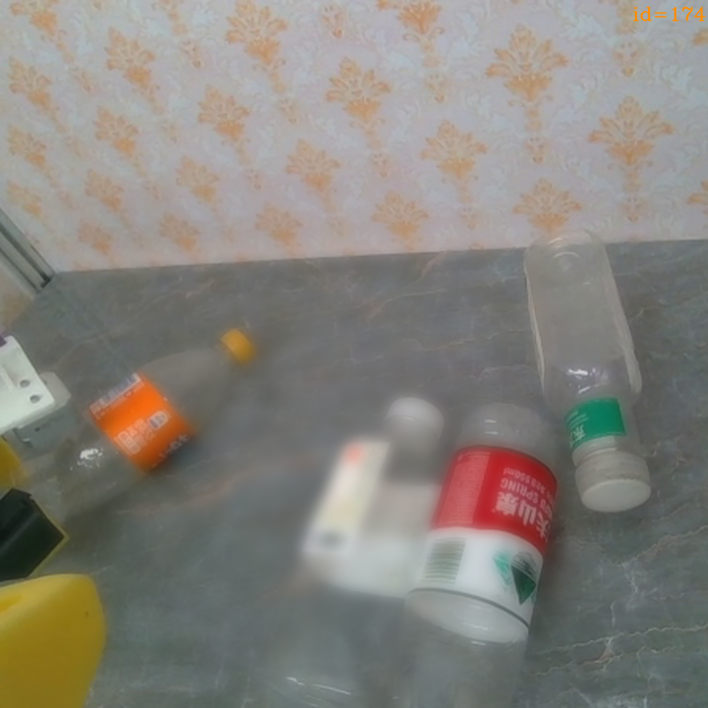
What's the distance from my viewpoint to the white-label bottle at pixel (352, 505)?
approx. 370 mm
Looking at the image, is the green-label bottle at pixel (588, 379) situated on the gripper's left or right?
right
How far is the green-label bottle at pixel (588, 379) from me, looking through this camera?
approx. 375 mm
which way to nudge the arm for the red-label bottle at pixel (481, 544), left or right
right
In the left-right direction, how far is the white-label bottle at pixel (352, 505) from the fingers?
32 mm left
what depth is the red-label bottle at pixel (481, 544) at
approx. 320 mm
